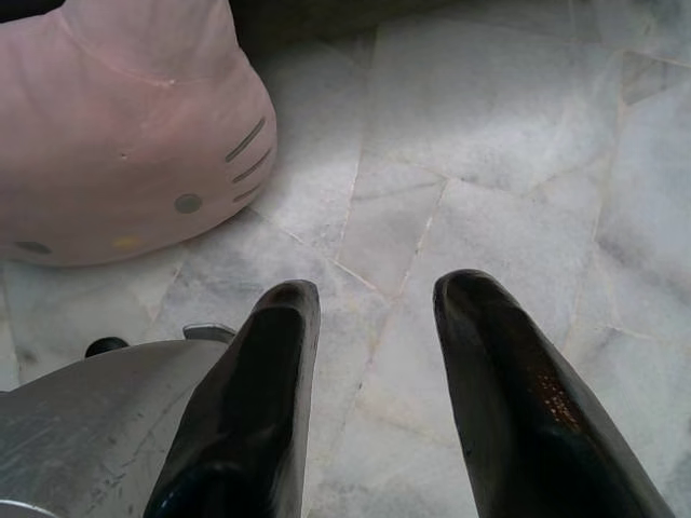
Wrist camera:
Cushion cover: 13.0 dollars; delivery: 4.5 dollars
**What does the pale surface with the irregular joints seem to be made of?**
It seems to be made of marble or a similar stone.

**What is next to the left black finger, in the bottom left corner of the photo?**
A scratched, rounded silver-grey part is next to it.

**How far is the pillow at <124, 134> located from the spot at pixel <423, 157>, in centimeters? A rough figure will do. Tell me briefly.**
Around 42 centimetres, point to point.

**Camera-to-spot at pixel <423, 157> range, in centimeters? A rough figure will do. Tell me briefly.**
It's about 66 centimetres away.

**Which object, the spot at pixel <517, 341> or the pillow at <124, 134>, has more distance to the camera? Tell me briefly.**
The farther one is the pillow at <124, 134>.

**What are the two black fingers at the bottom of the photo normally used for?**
Gripping and picking things up

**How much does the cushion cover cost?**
13.0 dollars

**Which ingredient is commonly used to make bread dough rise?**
Yeast

